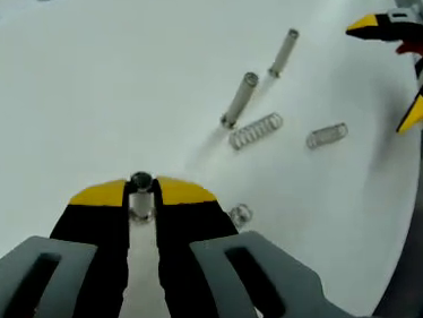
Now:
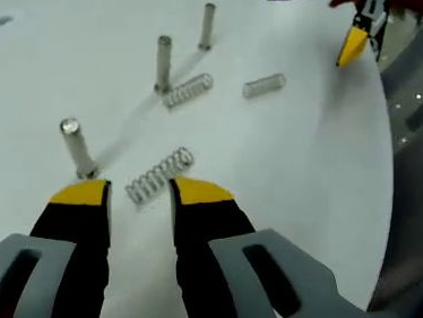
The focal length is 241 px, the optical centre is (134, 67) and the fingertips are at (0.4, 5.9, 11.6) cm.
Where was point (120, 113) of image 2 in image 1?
[182, 147]
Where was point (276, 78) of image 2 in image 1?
[339, 128]
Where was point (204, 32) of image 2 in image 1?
[278, 58]
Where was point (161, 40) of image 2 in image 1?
[246, 76]
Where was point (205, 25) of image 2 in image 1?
[282, 52]
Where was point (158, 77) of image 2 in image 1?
[231, 111]
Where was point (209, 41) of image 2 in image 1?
[281, 68]
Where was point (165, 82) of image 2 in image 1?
[236, 117]
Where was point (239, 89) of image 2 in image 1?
[303, 136]
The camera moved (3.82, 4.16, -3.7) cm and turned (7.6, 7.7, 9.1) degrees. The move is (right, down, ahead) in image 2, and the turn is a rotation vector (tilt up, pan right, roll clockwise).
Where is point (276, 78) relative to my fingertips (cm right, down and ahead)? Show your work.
Same point in image 1: (339, 128)
Lens distortion: too large to triangulate
Depth by eye ≈ 22.4 cm
Right of the camera ≈ 15.1 cm
Down from the camera ≈ 1.1 cm
Offset = (right, down, depth) - fingertips = (15.1, 1.1, 22.4) - (0.4, 5.9, 11.6) = (14.7, -4.8, 10.8) cm
Between the fingers? no
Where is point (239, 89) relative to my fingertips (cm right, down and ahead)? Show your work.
Same point in image 1: (303, 136)
Lens distortion: too large to triangulate
Depth by eye ≈ 22.8 cm
Right of the camera ≈ 10.6 cm
Down from the camera ≈ 2.2 cm
Offset = (right, down, depth) - fingertips = (10.6, 2.2, 22.8) - (0.4, 5.9, 11.6) = (10.2, -3.7, 11.2) cm
Between the fingers? no
